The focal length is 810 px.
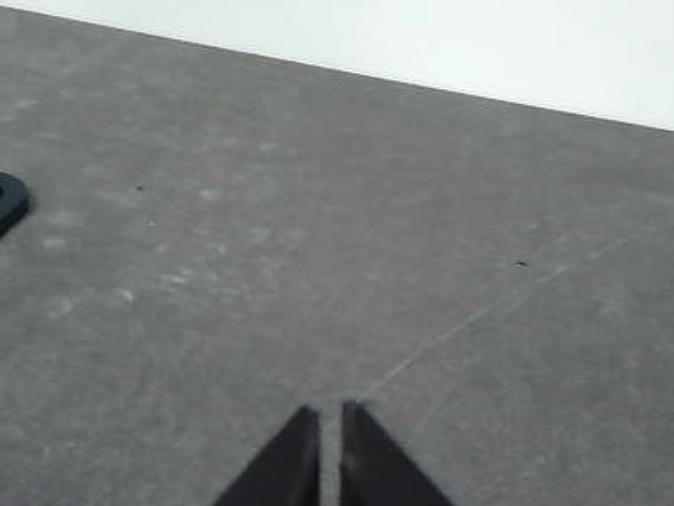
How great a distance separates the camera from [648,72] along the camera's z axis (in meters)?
0.689

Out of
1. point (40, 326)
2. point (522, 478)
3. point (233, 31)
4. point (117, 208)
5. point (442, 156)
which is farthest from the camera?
point (233, 31)

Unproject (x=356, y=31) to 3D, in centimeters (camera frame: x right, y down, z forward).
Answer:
(1.7, -19.4, 70.2)

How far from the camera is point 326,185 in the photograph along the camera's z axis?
0.517 m

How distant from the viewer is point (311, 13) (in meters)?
0.699

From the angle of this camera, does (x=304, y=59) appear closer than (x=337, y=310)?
No

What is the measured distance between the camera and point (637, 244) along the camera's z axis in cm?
50.9

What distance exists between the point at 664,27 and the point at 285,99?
1.047 ft

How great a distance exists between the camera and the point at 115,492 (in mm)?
280

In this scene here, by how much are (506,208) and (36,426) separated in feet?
1.079

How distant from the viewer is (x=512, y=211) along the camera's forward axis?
0.524m

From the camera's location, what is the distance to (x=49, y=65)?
0.623m

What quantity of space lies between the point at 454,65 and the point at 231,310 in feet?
1.330

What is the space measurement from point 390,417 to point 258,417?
55 millimetres

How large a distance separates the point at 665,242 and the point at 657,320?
0.102 m

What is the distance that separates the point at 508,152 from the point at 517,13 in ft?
0.472

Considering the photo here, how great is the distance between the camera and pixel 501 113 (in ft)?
2.260

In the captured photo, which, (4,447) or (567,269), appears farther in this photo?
(567,269)

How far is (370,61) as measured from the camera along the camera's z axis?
0.713 meters

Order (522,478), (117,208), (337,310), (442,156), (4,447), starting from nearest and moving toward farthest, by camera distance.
(4,447)
(522,478)
(337,310)
(117,208)
(442,156)

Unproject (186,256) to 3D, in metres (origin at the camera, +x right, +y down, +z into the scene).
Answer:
(-0.078, 0.002, 0.416)

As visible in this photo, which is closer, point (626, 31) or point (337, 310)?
point (337, 310)

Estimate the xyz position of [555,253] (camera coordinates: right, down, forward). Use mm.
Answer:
(130, 0, 482)
